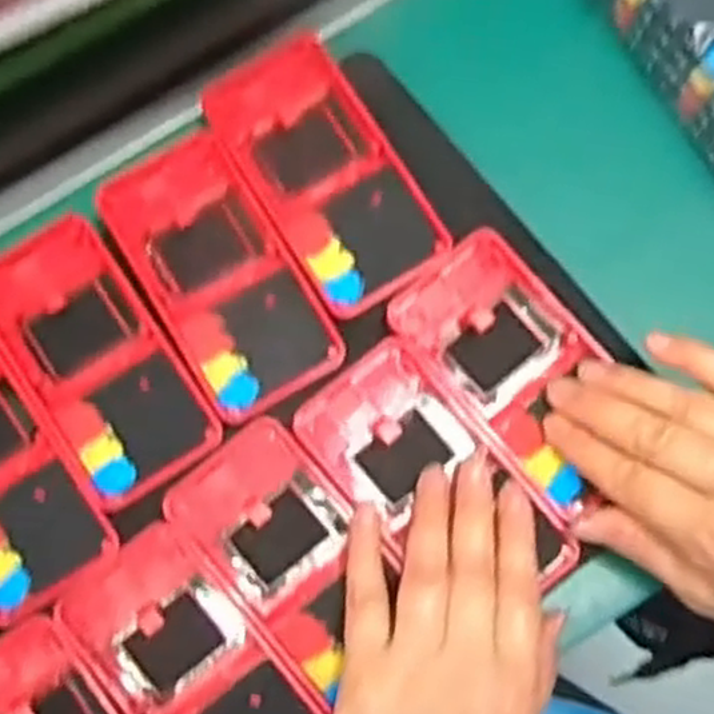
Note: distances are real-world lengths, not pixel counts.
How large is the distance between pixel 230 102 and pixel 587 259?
19.0cm

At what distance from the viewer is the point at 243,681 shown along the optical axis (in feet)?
1.334

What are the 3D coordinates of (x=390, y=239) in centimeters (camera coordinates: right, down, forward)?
(1.5, -5.1, 45.3)

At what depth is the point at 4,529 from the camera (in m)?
0.422

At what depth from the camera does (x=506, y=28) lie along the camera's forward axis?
513mm

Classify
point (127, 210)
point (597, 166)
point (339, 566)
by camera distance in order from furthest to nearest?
point (597, 166) → point (127, 210) → point (339, 566)

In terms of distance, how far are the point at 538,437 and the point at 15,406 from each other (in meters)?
0.229

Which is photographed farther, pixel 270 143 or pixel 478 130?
pixel 478 130

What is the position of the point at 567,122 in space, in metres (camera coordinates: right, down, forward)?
(0.105, -0.116, 0.518)

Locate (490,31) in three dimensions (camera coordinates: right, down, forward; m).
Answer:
(0.065, -0.159, 0.512)

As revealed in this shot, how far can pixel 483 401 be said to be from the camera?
0.442 meters

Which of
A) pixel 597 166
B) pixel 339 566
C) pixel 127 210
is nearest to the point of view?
pixel 339 566

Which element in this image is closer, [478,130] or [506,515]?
[506,515]

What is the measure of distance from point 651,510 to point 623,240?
16.6cm

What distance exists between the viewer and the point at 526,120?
520mm

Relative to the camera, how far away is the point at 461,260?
0.451 m

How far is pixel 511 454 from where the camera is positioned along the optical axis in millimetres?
427

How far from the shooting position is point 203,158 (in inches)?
18.22

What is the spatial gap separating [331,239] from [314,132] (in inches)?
2.14

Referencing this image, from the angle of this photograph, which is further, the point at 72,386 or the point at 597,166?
the point at 597,166

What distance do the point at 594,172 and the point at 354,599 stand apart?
252 millimetres

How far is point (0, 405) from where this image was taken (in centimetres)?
44.3

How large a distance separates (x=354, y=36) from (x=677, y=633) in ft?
1.494
